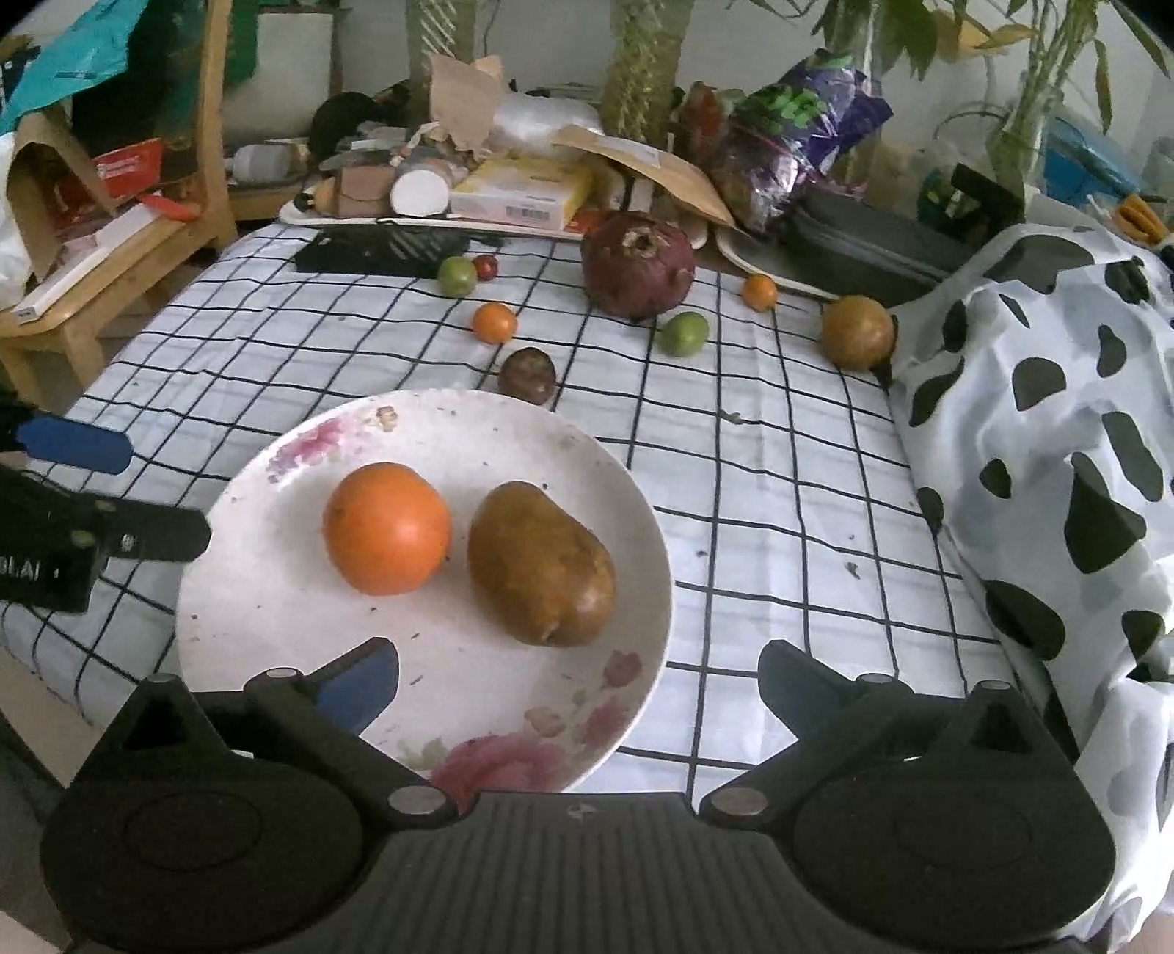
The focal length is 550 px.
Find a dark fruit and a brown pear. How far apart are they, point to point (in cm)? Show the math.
Dark fruit: pixel (527, 375), depth: about 29.3 cm
Brown pear: pixel (541, 563), depth: about 19.2 cm
Gap in the image plane: about 9.4 cm
Depth gap = 29.3 - 19.2 = 10.1 cm
Distance = sqrt(gap in the image plane^2 + depth gap^2) = sqrt(9.4^2 + 10.1^2) = 13.8 cm
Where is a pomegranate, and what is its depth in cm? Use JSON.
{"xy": [637, 263], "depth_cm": 32.0}
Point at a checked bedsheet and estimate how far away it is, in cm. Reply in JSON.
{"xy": [771, 456], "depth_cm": 29.4}
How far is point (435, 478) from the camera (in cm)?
25.7
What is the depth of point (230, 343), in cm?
32.6
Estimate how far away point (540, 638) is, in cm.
19.1
